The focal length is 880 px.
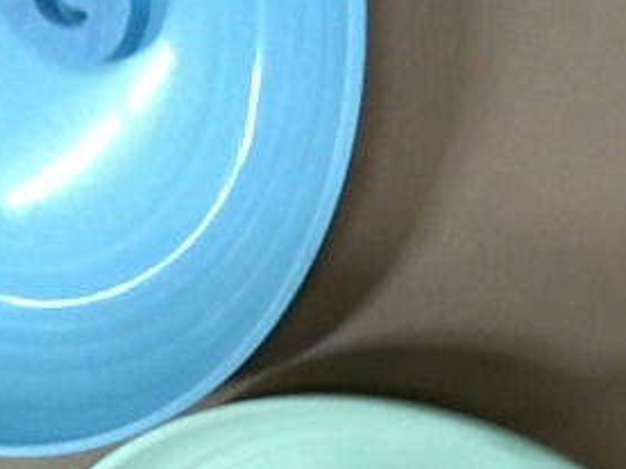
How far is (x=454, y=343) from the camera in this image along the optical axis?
19.6 centimetres

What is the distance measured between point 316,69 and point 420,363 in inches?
2.72

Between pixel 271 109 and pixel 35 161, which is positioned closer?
pixel 271 109

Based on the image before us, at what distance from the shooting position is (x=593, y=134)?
175mm

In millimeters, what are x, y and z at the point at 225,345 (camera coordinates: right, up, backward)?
(-18, -23, -187)

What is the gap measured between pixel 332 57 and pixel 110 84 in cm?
5.8

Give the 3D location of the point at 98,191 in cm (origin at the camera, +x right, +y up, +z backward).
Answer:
(-4.8, 0.9, -21.4)

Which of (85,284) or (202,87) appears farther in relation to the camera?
(85,284)

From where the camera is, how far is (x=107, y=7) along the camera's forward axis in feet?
0.649

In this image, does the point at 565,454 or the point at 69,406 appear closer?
the point at 565,454

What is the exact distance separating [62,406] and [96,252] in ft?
0.122

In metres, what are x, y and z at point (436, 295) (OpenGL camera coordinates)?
(0.028, -0.014, -0.195)

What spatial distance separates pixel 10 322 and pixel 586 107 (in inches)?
5.82

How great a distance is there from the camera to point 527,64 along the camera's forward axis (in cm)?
17.8

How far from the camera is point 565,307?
0.606 ft

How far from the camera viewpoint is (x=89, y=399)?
213 millimetres

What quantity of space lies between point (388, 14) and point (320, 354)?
7.8 centimetres

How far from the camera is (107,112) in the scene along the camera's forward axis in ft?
0.685

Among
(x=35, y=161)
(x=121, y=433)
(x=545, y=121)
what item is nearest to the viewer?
(x=545, y=121)

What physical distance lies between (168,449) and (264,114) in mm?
78

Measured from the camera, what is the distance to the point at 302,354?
0.693 feet

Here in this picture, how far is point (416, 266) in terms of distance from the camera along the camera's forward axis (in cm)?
19.6

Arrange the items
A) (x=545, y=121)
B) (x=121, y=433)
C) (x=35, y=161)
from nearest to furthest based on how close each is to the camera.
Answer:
1. (x=545, y=121)
2. (x=121, y=433)
3. (x=35, y=161)
